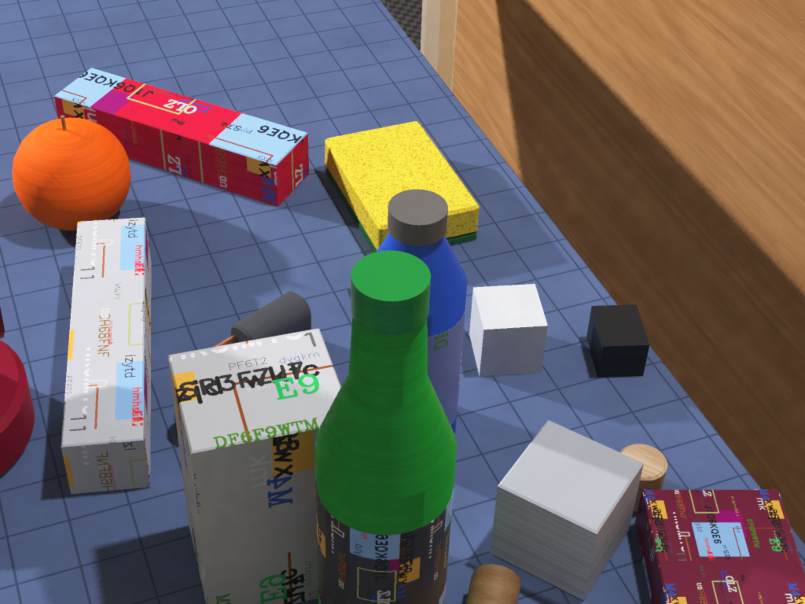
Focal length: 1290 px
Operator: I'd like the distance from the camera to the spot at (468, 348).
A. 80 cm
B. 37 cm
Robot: A.
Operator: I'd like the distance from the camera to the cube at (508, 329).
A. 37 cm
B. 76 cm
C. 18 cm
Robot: B.
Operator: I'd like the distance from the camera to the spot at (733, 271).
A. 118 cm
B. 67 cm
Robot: A.
